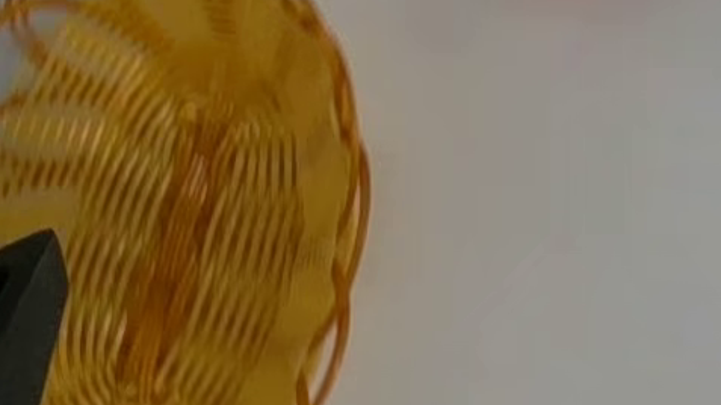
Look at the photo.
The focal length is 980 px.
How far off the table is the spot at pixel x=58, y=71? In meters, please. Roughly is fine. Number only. 0.04
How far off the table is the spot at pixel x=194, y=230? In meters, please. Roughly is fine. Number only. 0.02
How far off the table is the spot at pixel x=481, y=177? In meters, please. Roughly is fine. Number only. 0.00
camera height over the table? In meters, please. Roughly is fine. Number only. 0.29
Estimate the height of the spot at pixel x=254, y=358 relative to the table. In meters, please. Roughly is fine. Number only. 0.03
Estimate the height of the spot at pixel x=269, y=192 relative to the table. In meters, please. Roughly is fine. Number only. 0.02
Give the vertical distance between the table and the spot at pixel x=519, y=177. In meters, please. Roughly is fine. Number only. 0.00
